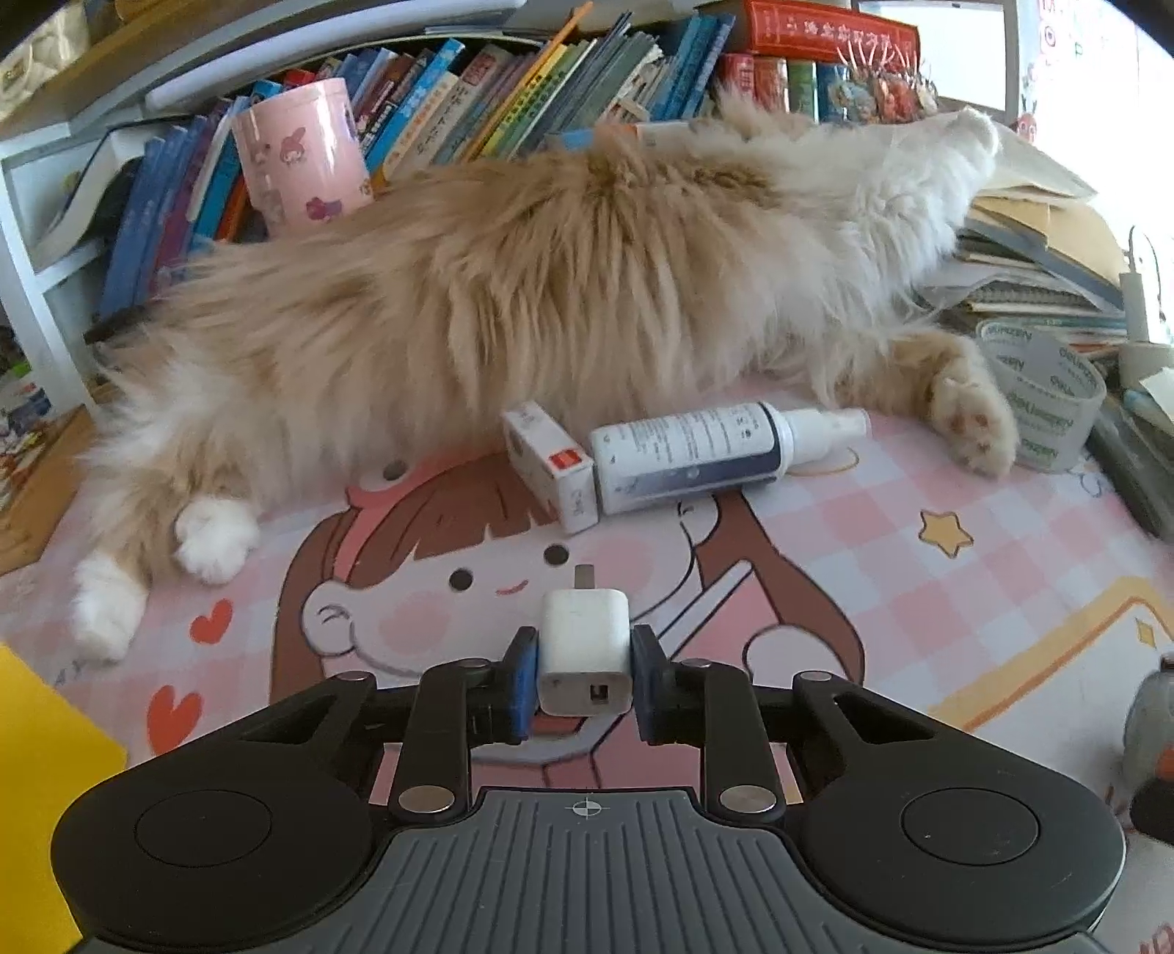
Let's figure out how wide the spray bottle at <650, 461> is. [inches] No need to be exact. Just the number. 1
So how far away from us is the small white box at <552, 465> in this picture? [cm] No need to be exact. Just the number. 19
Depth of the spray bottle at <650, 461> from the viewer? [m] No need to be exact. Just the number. 0.19
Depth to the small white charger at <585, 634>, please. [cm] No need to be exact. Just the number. 13
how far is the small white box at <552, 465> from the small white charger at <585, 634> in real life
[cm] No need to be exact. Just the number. 8
